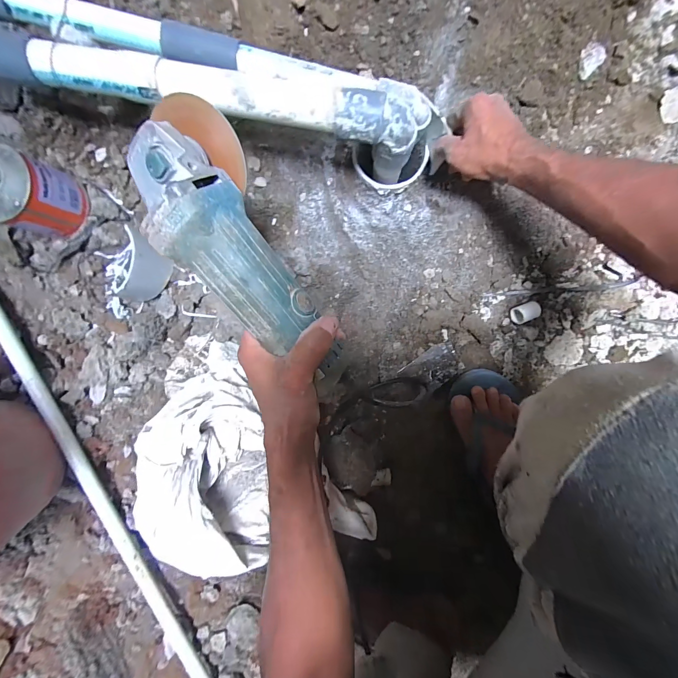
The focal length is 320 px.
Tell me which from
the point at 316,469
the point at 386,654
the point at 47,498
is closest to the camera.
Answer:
the point at 316,469

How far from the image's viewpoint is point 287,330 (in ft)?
0.869

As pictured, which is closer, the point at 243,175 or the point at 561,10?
the point at 243,175

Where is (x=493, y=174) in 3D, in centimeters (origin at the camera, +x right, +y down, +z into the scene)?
(18.2, -19.3, 37.4)

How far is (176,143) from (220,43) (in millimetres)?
254

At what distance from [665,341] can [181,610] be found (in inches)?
35.31

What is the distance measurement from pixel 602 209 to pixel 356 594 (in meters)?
0.625

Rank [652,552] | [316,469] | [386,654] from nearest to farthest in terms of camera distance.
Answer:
[652,552]
[316,469]
[386,654]

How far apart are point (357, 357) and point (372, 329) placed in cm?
5.0

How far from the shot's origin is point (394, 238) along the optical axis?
0.507 metres

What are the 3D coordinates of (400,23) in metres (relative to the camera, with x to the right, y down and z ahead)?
(0.090, -0.459, 0.462)

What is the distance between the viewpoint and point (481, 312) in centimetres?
49.3

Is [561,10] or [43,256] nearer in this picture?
[561,10]

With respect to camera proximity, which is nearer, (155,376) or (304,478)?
(304,478)

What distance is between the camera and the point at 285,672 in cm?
26.9

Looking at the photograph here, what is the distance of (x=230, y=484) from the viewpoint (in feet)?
1.515

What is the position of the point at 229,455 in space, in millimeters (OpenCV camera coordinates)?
(-155, 165, 450)

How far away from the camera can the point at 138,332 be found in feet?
1.490

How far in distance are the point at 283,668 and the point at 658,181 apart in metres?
0.514

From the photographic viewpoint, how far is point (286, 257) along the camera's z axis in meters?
0.481

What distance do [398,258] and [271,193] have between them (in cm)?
22.7

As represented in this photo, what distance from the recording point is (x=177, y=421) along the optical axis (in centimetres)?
38.0

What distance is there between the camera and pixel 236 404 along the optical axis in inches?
15.61
